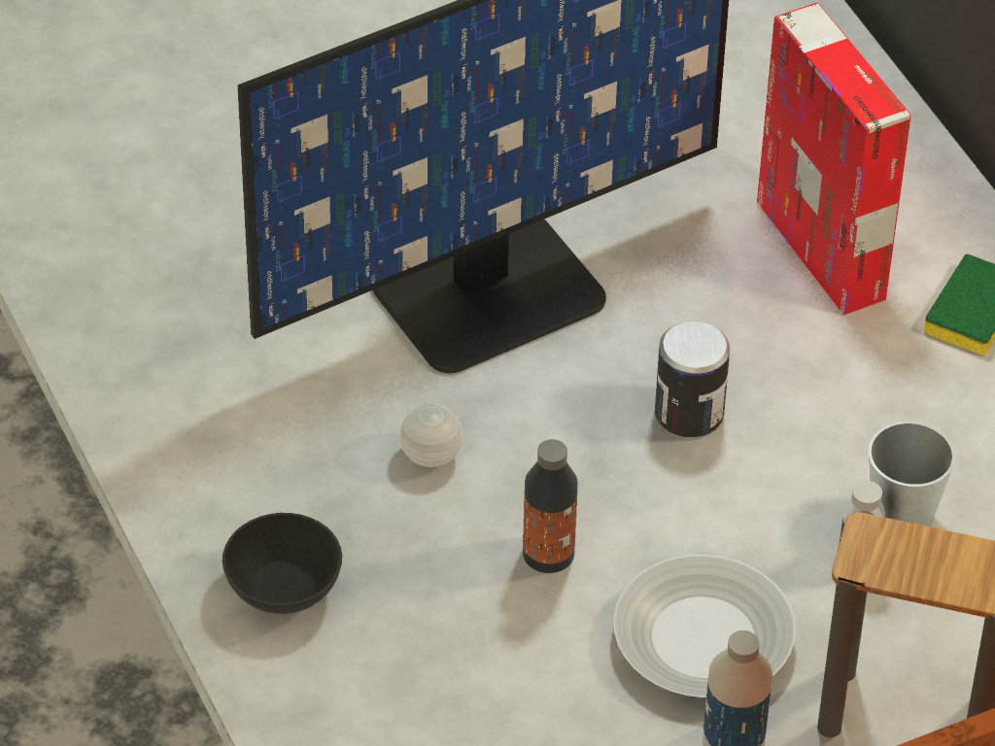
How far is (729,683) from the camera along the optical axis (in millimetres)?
3447

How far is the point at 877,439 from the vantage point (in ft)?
12.099

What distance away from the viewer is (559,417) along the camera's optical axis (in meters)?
3.833

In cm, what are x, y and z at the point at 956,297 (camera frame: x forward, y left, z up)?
(392.5, -50.1, 8.2)

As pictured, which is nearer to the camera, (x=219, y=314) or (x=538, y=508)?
(x=538, y=508)

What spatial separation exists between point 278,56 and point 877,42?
2.349ft

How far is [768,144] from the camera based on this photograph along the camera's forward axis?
3975mm

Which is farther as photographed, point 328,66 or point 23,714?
point 23,714

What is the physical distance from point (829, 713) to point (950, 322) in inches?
22.28

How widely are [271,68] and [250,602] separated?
829 millimetres

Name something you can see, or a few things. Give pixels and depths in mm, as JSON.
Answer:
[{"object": "cup", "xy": [910, 469], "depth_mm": 3735}, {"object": "bottle", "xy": [550, 510], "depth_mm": 3615}]

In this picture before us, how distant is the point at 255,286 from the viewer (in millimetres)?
3727

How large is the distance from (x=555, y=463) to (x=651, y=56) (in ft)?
1.645

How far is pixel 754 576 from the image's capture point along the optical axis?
366.2 cm

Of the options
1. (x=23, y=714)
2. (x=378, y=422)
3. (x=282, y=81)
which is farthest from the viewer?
(x=23, y=714)

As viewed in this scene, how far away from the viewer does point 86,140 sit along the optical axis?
4.110 meters

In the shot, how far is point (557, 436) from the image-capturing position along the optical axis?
381.5 cm

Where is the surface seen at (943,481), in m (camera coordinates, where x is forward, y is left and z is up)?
(3.651, -0.452, -0.110)
